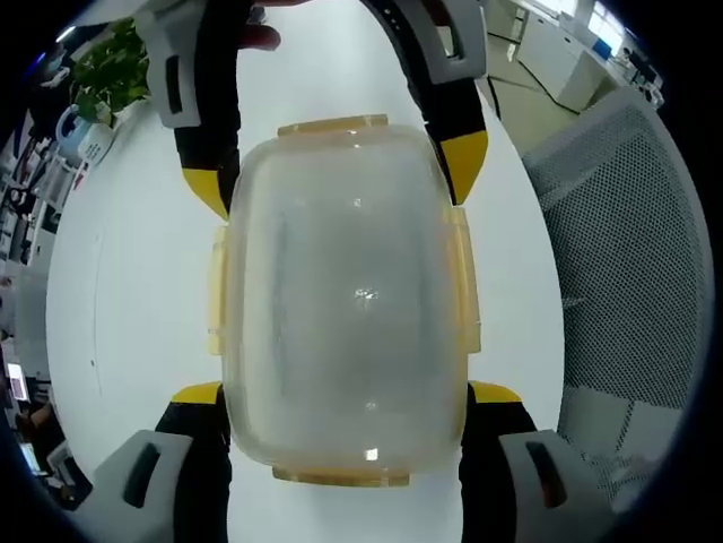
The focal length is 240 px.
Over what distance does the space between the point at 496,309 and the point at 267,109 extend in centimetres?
31.5

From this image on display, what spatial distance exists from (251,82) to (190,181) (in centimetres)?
29.7

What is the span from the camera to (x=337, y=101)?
0.697ft

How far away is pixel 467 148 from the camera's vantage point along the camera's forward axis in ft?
0.264

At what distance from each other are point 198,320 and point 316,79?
0.306m

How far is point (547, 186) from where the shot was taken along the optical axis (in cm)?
17.0

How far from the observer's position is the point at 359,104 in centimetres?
20.8

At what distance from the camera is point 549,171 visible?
0.161m

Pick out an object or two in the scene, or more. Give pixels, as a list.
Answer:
- white round table (136, 294)
- clear plastic food container (345, 294)
- grey mesh chair (628, 250)
- potted plant (106, 74)

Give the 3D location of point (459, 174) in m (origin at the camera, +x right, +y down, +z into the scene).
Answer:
(0.046, -0.044, 0.093)

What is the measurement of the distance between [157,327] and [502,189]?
1.181 ft

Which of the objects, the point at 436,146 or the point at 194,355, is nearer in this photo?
the point at 436,146

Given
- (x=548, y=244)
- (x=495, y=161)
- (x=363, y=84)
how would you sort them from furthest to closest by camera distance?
(x=363, y=84), (x=495, y=161), (x=548, y=244)

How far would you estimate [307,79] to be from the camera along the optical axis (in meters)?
0.230

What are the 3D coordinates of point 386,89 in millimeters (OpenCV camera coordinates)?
(35, -207, 210)

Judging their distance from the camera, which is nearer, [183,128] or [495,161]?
[183,128]

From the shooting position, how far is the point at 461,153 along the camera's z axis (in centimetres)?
8.3

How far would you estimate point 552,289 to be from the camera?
15.0 centimetres
